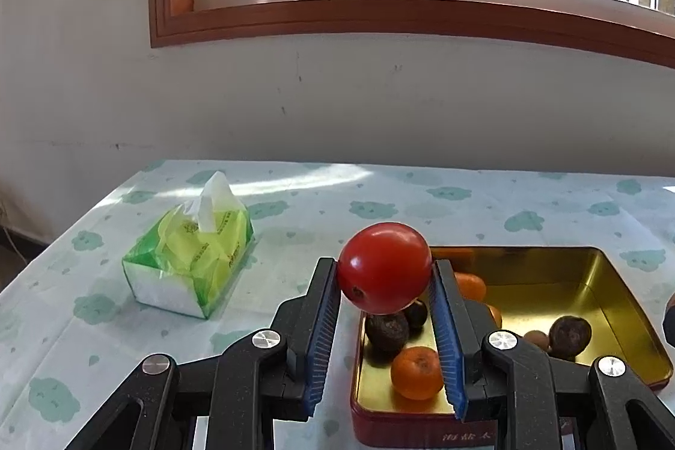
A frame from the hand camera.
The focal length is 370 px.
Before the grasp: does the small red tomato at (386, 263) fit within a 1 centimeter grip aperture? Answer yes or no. no
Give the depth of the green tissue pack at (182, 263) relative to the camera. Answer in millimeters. about 293 millimeters
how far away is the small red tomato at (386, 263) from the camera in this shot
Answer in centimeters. about 10.7 centimeters
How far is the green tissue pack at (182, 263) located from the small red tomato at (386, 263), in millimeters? about 267 millimeters
